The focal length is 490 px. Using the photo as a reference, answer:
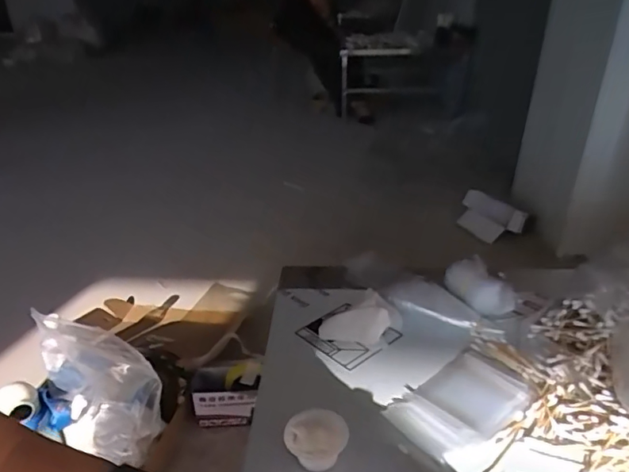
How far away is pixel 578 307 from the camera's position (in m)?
0.552

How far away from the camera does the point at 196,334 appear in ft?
4.133

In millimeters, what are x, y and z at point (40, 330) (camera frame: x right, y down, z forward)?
(-495, 171, 879)

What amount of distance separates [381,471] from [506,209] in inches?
57.94

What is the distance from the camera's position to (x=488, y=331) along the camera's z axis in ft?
1.869

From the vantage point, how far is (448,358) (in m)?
0.538

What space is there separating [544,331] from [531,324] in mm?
17

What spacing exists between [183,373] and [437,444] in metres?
0.692

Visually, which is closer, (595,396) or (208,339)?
(595,396)

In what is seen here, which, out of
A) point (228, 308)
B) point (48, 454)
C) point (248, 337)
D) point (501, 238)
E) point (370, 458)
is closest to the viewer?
point (48, 454)

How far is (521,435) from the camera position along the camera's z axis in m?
0.449

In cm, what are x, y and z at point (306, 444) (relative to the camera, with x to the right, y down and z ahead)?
(-0.7, 17.8, 41.6)

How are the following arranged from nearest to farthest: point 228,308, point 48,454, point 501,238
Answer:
1. point 48,454
2. point 228,308
3. point 501,238

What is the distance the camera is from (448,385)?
19.53 inches

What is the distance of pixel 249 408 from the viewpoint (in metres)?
0.996

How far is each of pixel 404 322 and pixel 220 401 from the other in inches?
21.65

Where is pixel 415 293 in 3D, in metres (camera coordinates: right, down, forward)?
(0.124, 0.071, 0.612)

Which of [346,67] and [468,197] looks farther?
[346,67]

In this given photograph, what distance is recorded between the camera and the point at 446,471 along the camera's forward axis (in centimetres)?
42.1

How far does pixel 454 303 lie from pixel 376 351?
12.0cm

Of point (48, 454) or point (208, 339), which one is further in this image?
point (208, 339)

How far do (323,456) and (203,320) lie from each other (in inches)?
39.38

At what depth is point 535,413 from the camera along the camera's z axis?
1.519ft
